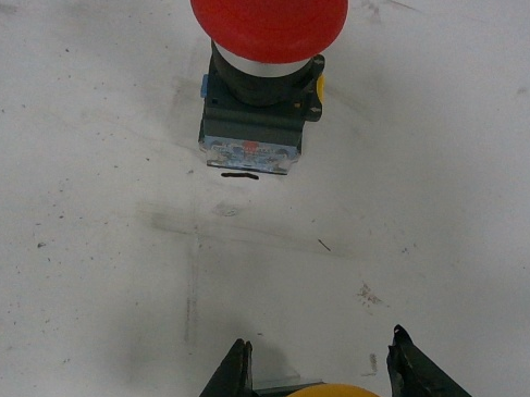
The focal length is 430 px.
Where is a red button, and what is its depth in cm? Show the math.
Location: (271, 23)
Edge pixels: (199, 23), (343, 23)
Size in pixels = 343 − 199 = 144 px
Real size ≈ 3.4 cm
Distance = focal length × real size ÷ size in pixels = 430 × 3.4 ÷ 144 = 10.2 cm
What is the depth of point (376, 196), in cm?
17.3
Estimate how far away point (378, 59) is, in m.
0.189
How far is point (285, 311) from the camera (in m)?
0.158
